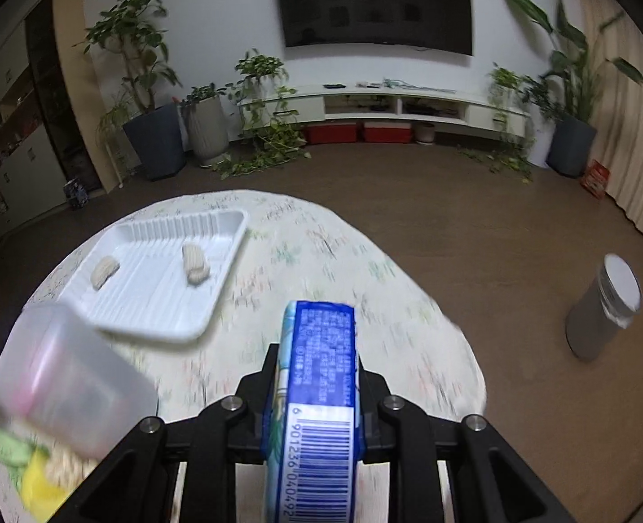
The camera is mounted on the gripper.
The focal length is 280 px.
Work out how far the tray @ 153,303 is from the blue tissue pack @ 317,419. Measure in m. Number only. 0.291
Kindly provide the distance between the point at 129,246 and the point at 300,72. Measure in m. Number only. 1.806
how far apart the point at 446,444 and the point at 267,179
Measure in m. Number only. 1.565
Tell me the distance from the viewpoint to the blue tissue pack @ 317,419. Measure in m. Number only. 0.065
